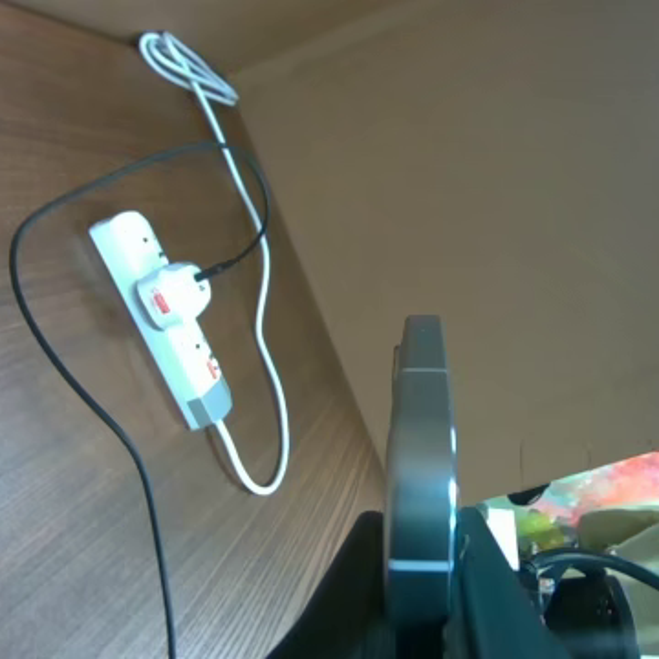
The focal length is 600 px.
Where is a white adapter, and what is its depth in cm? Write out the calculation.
Location: (167, 299)
Edges: (125, 213), (227, 412)
Apparent size = √((227 - 125)² + (412 - 213)²) = 224 px
Physical size ≈ 20.0 cm
Depth = focal length × physical size / apparent size = 600 × 20.0 / 224 = 53.6 cm
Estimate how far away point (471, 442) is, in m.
0.982
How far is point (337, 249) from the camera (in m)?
0.912
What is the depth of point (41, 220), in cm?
44.8
